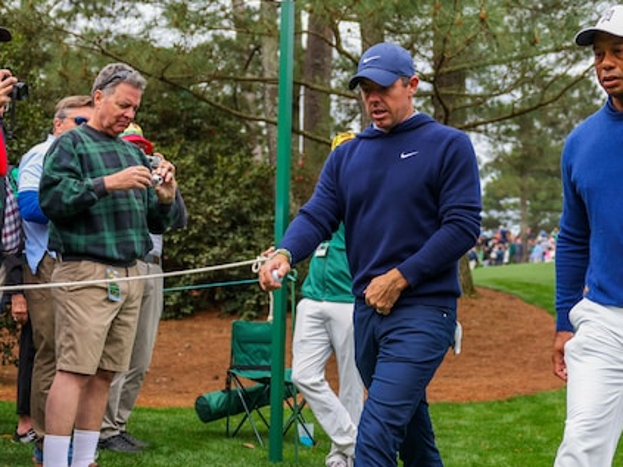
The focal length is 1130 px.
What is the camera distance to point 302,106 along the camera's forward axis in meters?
16.7

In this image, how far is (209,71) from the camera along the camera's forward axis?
12899 mm

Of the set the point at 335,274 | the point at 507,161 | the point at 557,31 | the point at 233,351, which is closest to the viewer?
the point at 335,274

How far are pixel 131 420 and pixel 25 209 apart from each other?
2.36m

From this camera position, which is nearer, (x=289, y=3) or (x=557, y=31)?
(x=289, y=3)

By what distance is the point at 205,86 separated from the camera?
14.9m

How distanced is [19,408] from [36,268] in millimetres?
1040

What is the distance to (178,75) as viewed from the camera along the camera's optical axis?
40.8 feet

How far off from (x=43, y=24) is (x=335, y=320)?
632cm

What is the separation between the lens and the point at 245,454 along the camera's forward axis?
7.55 meters

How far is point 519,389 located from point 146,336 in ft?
16.0

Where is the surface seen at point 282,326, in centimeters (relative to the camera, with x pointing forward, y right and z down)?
(734, -19, 60)

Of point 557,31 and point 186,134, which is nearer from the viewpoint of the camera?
point 557,31

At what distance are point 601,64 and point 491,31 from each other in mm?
6655

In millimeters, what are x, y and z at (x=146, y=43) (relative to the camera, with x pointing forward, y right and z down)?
(12145, -1755, -2022)

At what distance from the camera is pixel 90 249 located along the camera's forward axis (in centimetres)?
571

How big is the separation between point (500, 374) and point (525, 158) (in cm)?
1224

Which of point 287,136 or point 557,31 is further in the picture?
point 557,31

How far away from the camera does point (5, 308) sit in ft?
30.7

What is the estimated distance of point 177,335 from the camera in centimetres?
1493

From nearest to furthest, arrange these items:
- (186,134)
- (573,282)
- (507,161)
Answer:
(573,282) < (186,134) < (507,161)

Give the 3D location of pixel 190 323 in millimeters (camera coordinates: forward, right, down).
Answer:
(15604, -1658, 1236)

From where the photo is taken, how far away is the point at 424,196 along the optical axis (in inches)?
172
